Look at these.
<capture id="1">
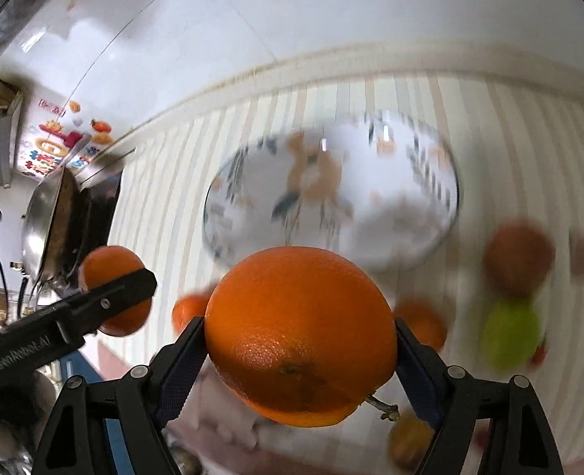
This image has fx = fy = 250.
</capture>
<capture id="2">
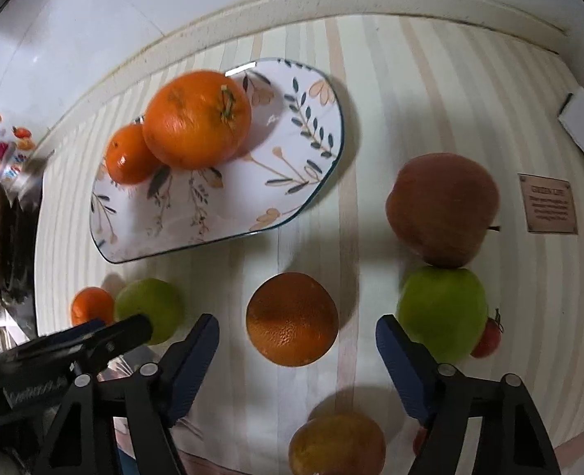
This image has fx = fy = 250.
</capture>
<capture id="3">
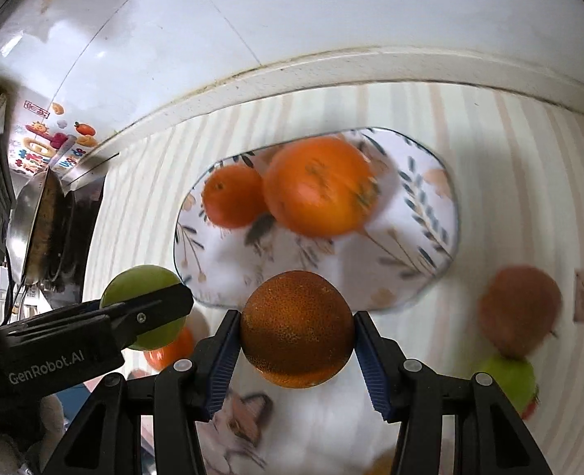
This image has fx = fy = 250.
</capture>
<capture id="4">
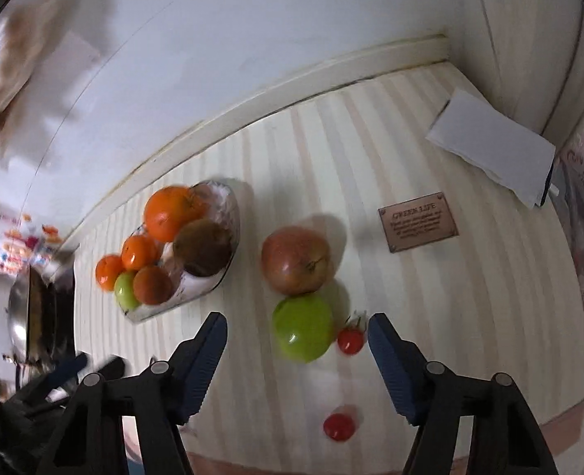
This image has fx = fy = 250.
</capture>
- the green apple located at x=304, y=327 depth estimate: 20 cm
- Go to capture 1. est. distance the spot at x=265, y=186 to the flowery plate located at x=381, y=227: 14 cm
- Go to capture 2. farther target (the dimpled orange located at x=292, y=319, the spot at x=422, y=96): the spot at x=422, y=96
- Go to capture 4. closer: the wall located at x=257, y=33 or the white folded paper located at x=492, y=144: the white folded paper
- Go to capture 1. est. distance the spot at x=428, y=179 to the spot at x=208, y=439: 41 cm
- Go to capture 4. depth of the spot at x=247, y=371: 25 cm
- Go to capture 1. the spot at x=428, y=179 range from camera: 21 cm
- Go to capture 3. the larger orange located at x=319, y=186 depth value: 15 cm
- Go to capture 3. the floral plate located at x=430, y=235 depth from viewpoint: 18 cm
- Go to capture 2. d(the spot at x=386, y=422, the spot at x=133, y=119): 43 cm
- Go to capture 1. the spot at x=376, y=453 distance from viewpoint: 17 cm
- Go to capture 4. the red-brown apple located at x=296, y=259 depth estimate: 21 cm
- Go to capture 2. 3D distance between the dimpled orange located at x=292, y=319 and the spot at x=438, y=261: 8 cm
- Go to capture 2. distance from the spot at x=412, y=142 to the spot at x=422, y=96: 5 cm
